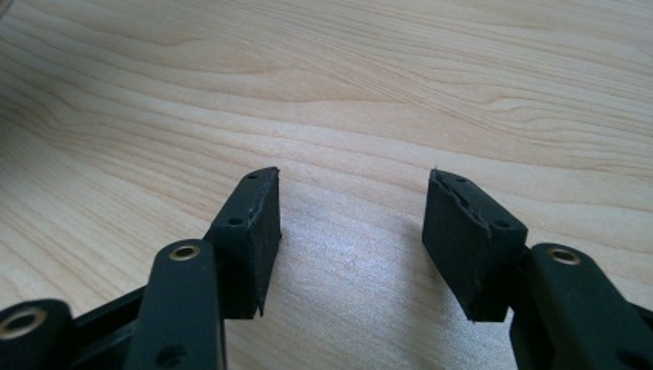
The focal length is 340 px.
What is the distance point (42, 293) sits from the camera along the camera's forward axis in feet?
0.32

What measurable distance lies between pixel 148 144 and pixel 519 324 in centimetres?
13.3

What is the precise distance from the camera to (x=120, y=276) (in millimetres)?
100

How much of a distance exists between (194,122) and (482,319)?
0.402ft

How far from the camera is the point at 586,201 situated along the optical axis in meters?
0.12

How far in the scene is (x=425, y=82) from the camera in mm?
154

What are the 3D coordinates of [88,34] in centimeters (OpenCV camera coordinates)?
(-12.4, -7.8, 17.3)

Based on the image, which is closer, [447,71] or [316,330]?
[316,330]

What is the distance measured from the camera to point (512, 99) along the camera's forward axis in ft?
0.49

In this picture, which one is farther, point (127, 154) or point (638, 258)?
point (127, 154)

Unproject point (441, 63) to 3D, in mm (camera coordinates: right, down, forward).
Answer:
(56, -59, 162)

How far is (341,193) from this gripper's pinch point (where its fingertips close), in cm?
0.8

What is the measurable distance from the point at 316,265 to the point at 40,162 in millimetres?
111

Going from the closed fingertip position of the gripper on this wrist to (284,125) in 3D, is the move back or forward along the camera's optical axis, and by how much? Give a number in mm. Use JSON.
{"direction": "forward", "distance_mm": 25}

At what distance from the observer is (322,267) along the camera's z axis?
0.338 feet

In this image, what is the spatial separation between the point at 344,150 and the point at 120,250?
0.274ft

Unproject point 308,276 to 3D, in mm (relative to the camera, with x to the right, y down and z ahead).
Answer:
(-5, 28, 101)

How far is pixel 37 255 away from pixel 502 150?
0.17 metres

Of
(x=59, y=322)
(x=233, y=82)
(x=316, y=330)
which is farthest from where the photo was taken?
(x=233, y=82)

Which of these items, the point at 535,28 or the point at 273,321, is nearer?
the point at 273,321

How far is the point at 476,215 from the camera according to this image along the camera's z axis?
0.236 feet

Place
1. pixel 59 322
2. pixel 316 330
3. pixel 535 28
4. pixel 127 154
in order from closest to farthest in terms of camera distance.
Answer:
pixel 59 322
pixel 316 330
pixel 127 154
pixel 535 28

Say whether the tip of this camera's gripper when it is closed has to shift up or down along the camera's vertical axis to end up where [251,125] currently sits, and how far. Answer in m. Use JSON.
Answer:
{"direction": "up", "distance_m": 0.031}

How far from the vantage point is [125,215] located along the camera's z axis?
11.2 centimetres

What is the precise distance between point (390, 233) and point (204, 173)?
0.07 m

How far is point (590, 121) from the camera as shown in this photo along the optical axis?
0.463 feet

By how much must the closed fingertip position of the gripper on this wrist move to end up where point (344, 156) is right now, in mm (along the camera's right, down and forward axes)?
(-2, -17, 16)
